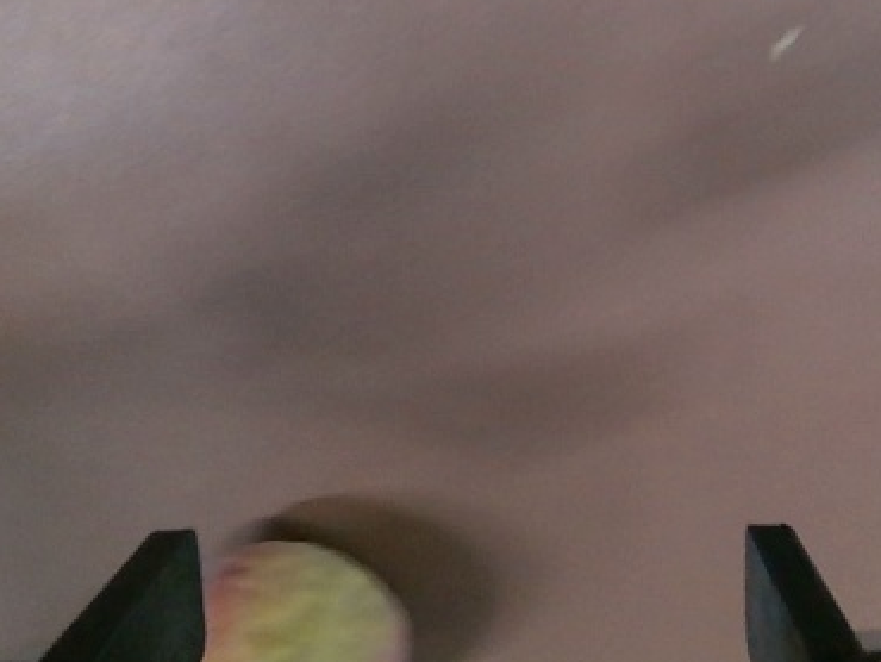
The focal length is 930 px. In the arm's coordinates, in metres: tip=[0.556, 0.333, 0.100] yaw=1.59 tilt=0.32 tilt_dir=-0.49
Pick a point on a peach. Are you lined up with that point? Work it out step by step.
Peach: pixel (282, 656)
Where the gripper would land: (547, 285)
Gap right in the image ≈ -0.071 m
Gap up in the image ≈ -0.100 m
Image right, in the arm's axes = (cos(yaw), sin(yaw)) = (cos(1.59), sin(1.59)) = (-0.019, 1.000)
Image up, in the arm's axes = (-sin(yaw), cos(yaw)) = (-1.000, -0.019)
Move = gap right × image right + gap up × image up = -0.071 × (-0.019, 1.000) + (-0.100) × (-1.000, -0.019) = (0.101, -0.069) m
New position = tip + move = (0.556, 0.333) + (0.101, -0.069) = (0.657, 0.264) m
Length of the move = √(0.101² + (-0.069)²) = 0.122 m
Lined up (within 0.02 m)? 0.122 ≥ 0.02, so no
